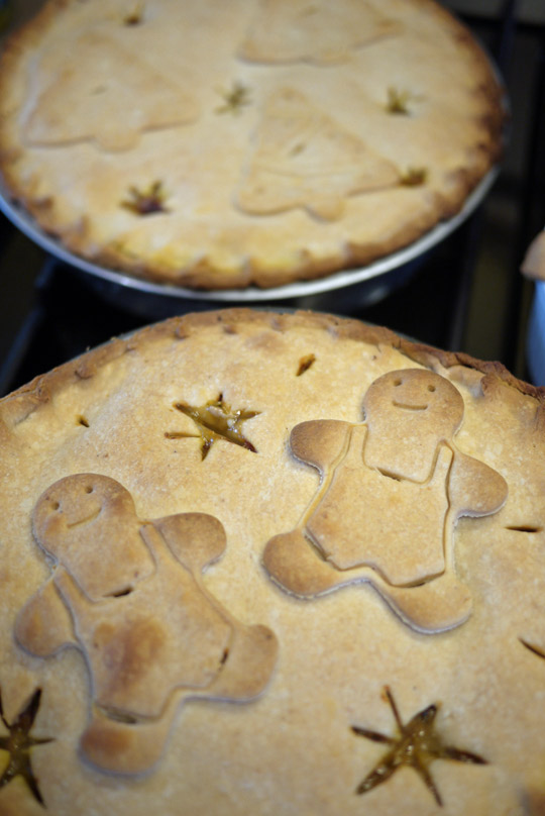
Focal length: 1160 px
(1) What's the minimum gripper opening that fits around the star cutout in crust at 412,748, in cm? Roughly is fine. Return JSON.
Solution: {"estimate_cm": 4}
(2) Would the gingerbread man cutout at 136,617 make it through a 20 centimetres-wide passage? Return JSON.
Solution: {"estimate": true}
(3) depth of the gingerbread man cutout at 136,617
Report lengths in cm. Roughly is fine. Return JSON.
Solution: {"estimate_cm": 32}
